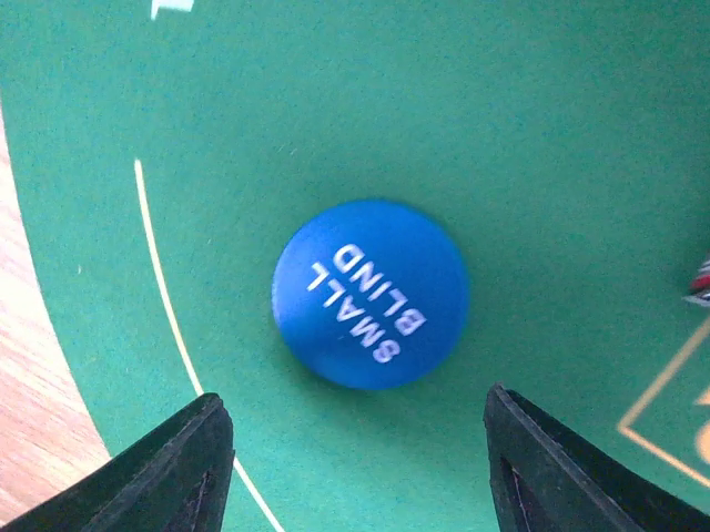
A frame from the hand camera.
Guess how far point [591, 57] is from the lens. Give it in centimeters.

9.7 centimeters.

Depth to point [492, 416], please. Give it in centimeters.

9.6 centimeters.

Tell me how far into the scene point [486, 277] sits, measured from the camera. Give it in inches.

4.3 inches.

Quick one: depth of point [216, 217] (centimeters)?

11.3 centimeters.

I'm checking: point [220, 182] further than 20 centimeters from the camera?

No.

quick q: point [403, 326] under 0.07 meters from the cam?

No.

